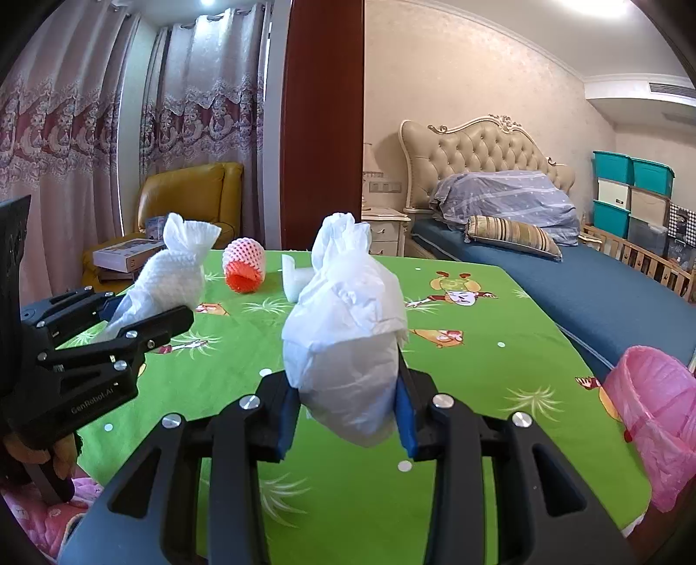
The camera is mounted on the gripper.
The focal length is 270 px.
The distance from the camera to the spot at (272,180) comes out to one hundred fifty-six centimetres.
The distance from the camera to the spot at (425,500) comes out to fourteen centimetres.
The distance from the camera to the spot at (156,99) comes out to one hundred thirty-six centimetres.
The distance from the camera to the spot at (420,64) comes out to one hundred sixty-four centimetres.
